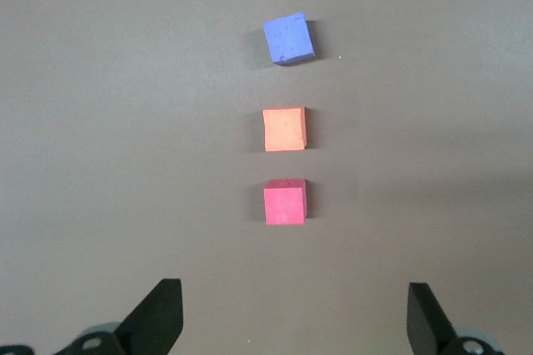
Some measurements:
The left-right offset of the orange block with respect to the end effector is 43 mm left.
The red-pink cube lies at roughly 594 mm from the camera.
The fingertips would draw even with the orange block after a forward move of 418 mm.
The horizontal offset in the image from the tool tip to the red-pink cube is 45 mm left.
